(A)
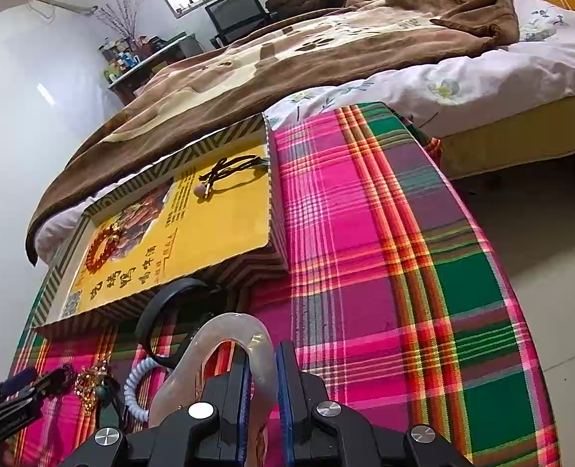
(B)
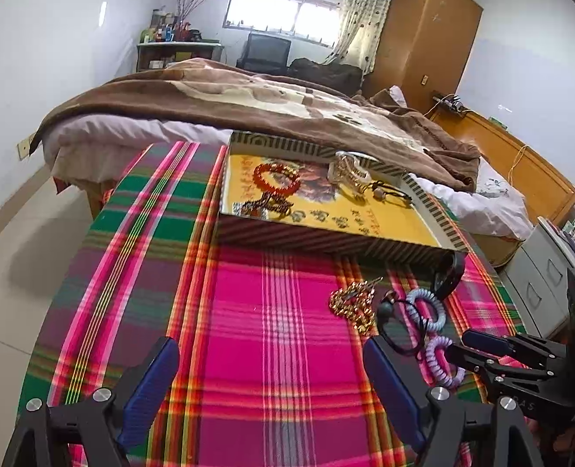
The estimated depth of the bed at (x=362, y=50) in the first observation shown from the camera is 27.9 inches.
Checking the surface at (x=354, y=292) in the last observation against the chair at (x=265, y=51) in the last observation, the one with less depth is the surface at (x=354, y=292) in the last observation.
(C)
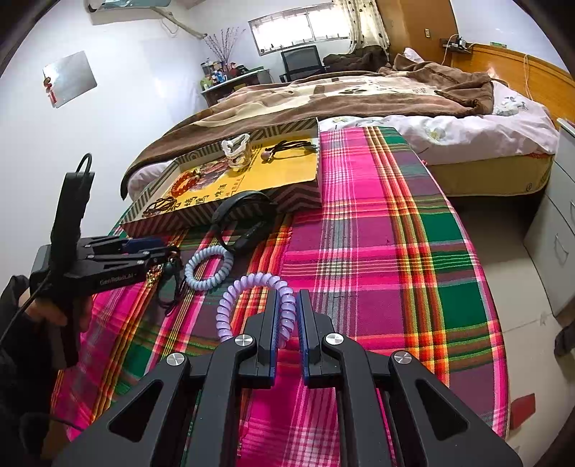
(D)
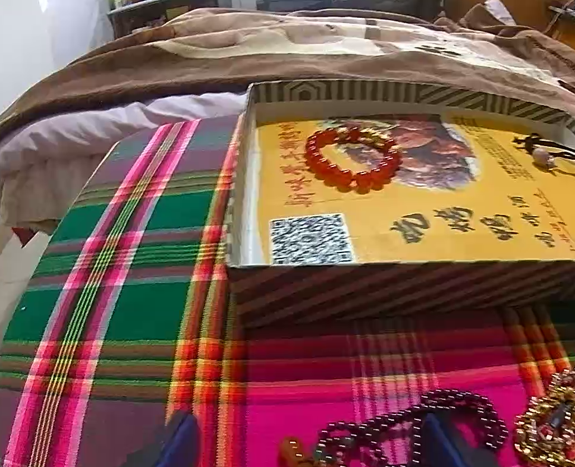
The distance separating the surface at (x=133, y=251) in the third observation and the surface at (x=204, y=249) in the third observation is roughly 3.9 inches.
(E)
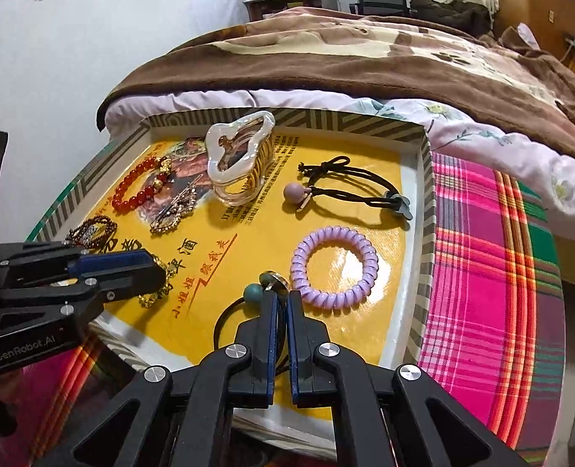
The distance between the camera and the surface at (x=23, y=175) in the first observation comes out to 47.1 inches.
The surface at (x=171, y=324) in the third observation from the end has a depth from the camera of 6.9 inches.
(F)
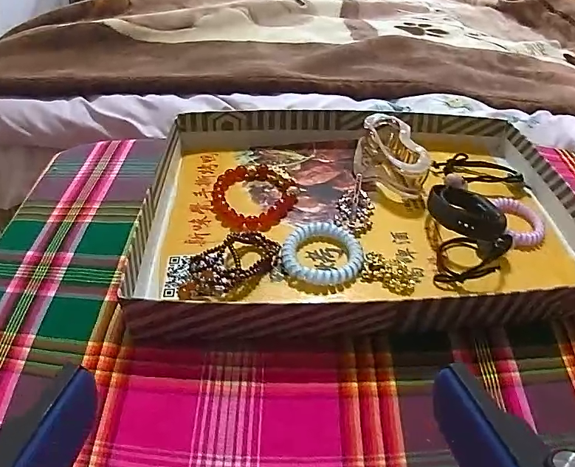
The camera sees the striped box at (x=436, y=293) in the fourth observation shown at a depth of 5.2 inches.
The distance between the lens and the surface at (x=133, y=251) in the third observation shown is 8.7 inches.
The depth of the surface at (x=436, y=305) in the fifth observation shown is 5.2 inches.
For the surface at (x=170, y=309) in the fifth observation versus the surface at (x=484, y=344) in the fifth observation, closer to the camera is the surface at (x=484, y=344) in the fifth observation.
